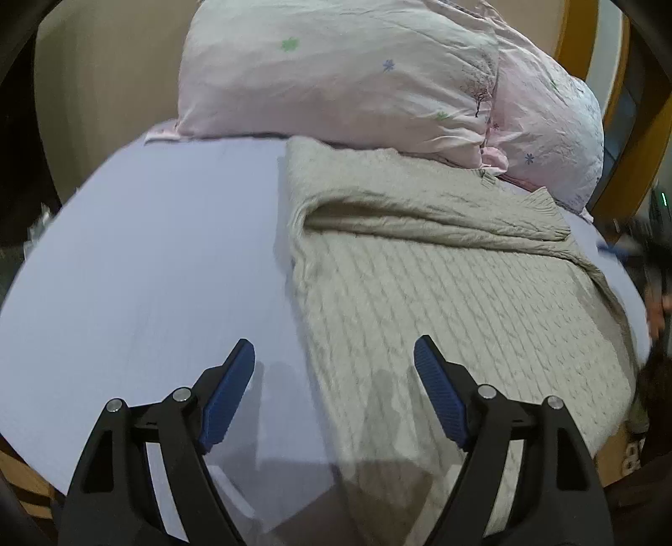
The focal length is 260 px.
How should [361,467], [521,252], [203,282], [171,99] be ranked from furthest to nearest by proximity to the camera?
[171,99]
[521,252]
[203,282]
[361,467]

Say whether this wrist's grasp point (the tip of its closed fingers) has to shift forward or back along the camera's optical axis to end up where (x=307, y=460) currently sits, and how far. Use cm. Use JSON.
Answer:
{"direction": "back", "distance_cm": 2.2}

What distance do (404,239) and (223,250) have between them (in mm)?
146

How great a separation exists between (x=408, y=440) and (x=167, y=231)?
0.784 feet

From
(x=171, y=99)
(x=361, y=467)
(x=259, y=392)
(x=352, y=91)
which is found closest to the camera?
(x=361, y=467)

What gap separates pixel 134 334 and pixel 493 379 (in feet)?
0.773

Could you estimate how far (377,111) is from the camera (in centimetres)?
31.7

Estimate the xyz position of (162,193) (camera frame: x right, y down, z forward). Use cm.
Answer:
(-18.7, -9.5, 23.4)

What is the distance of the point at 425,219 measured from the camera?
204mm

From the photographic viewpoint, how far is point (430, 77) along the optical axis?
0.285 metres

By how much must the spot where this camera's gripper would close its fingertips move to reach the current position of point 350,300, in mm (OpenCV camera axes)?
(11, -23, 31)

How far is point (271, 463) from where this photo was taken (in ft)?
0.342

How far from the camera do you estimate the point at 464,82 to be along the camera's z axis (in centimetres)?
29.9

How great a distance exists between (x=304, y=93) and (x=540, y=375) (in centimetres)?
40.7

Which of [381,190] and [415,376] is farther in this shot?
[381,190]

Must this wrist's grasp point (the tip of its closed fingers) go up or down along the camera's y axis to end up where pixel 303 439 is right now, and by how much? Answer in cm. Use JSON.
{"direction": "down", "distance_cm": 4.7}

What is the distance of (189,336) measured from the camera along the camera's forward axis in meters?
0.142

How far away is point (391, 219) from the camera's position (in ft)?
0.652

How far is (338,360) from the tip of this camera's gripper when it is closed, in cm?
1.0

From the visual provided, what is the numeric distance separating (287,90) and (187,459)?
0.386m

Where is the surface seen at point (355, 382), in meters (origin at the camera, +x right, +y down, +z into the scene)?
(0.012, 0.053, 0.128)

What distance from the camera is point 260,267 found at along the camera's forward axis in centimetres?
18.8

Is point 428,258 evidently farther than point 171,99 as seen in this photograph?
No

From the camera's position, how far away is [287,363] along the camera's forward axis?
0.144m

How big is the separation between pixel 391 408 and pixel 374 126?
36.4 cm

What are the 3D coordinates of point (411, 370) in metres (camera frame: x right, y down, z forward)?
(0.044, 0.051, 0.137)
